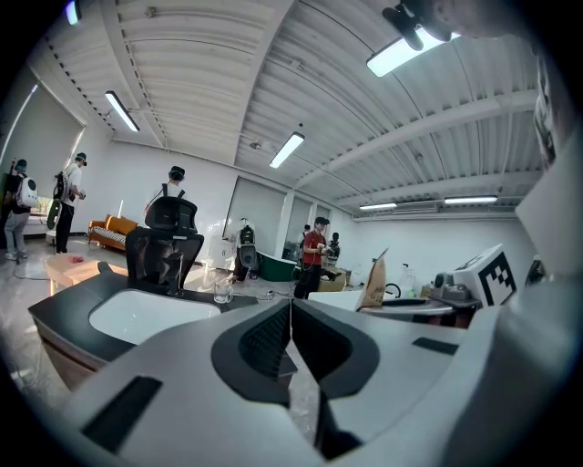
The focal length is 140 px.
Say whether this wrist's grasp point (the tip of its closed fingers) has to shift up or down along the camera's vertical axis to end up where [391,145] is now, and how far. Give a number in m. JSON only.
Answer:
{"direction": "up", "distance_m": 1.366}

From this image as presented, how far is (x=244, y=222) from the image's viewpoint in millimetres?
2895

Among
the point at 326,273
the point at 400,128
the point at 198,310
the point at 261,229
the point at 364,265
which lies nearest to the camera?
the point at 198,310

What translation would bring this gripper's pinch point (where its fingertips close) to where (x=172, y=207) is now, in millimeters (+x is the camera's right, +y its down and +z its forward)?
(-647, -192, 487)

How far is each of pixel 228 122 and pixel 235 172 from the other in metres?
1.614

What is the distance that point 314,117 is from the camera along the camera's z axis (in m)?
1.640

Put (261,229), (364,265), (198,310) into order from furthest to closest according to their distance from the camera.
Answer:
(364,265) → (261,229) → (198,310)

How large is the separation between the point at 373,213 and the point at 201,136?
5593 mm

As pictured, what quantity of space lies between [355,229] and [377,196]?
208.8 cm

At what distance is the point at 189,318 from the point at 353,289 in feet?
14.798

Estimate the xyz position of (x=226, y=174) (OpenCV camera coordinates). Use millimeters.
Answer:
(-1760, -1584, 3346)

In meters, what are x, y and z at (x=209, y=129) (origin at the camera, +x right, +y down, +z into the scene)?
(-1.601, -2.047, 2.081)

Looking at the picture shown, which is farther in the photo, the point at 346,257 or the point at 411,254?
the point at 346,257

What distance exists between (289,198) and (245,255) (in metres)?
2.378

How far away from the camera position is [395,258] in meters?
3.832

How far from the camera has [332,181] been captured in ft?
11.539

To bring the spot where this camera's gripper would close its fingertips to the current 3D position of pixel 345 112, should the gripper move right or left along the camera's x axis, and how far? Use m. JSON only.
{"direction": "right", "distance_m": 0.719}

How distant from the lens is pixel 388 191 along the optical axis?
3.083 m

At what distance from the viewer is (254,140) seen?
2.088m

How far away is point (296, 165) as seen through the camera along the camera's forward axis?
3125 mm

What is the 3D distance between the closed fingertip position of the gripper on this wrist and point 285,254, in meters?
4.237

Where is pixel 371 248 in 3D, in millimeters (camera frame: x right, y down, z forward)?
(2933, 561, 4655)

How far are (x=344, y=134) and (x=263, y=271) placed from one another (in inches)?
132.76

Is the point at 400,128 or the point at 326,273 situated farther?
the point at 326,273

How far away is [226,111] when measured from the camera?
5.473 ft

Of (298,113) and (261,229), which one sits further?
(261,229)

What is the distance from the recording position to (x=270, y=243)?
410.1 cm
